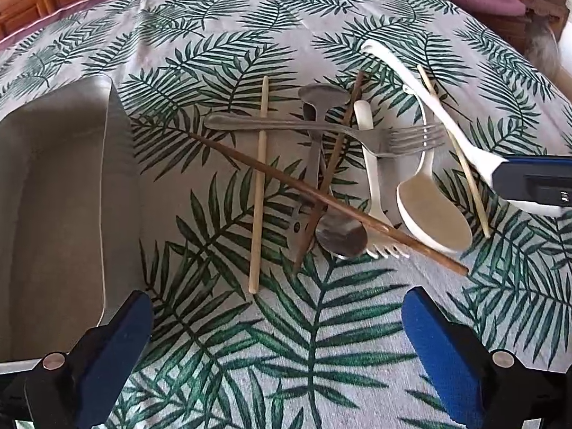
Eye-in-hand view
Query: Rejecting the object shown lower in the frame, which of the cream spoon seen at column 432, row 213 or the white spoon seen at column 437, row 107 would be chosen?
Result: the white spoon
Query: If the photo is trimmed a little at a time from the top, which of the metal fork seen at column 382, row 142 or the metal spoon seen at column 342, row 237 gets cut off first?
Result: the metal fork
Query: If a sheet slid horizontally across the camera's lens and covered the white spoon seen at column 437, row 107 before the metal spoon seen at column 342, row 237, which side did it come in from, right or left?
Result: right
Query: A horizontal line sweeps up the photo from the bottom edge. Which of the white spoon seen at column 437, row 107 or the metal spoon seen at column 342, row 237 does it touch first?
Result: the metal spoon
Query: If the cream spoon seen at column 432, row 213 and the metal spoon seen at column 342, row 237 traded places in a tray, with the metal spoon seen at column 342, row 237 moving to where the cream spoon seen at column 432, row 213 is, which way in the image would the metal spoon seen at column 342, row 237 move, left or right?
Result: right
